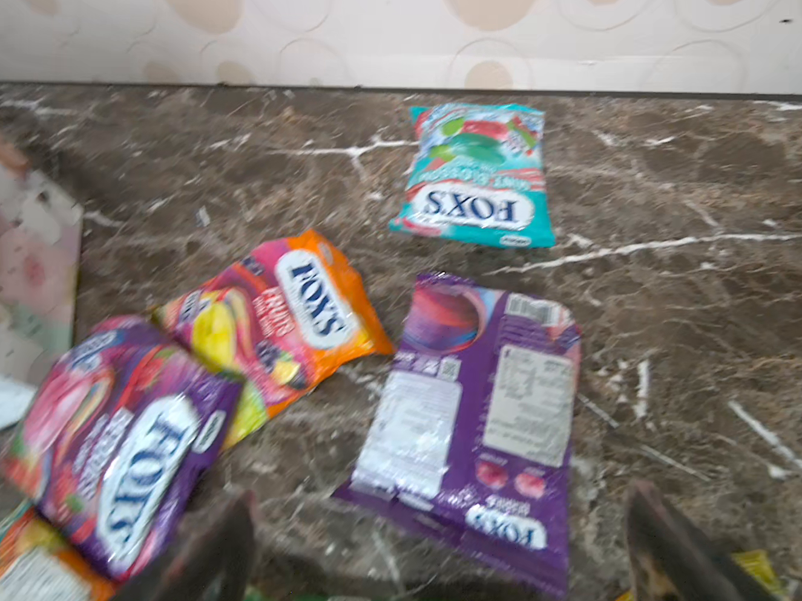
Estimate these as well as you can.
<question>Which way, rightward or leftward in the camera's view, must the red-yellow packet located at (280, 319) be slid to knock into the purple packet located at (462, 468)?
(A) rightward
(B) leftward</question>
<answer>A</answer>
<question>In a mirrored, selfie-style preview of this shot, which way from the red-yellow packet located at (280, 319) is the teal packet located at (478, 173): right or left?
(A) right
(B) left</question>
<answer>B</answer>
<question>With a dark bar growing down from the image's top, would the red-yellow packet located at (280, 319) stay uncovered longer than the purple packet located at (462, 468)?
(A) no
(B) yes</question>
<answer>A</answer>
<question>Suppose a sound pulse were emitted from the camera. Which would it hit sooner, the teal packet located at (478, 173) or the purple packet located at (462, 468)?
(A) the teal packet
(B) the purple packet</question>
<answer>B</answer>
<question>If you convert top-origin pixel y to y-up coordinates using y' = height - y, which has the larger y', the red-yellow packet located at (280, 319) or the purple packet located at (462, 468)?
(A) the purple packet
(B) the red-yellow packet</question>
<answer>B</answer>
